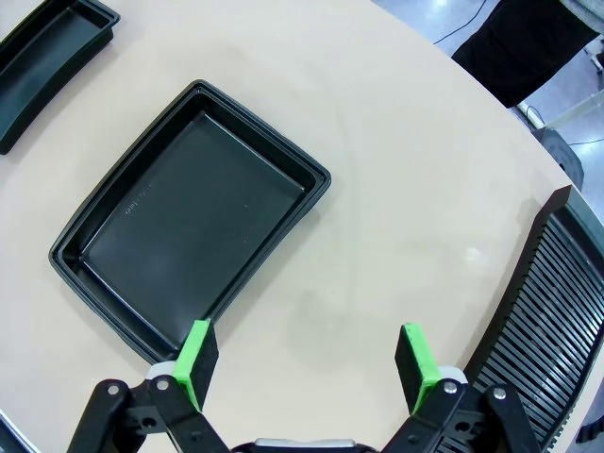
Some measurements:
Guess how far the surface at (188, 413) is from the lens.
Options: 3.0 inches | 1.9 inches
3.0 inches
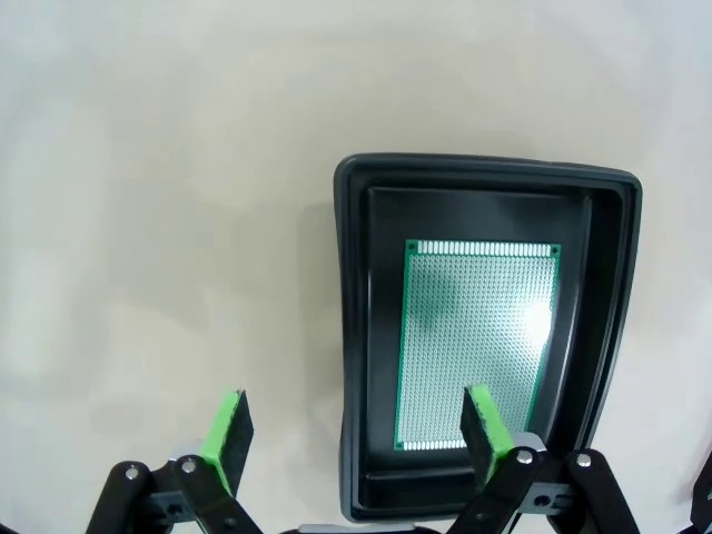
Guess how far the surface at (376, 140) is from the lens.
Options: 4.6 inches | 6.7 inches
6.7 inches
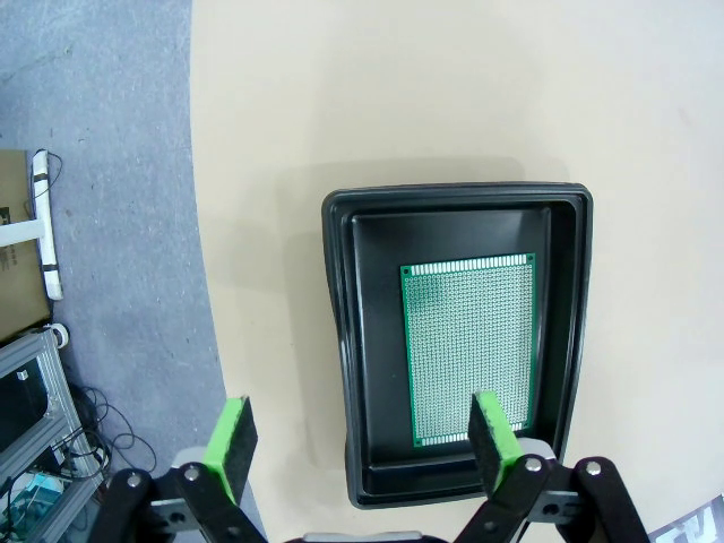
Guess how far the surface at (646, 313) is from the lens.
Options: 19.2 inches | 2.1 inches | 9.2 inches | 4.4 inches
9.2 inches
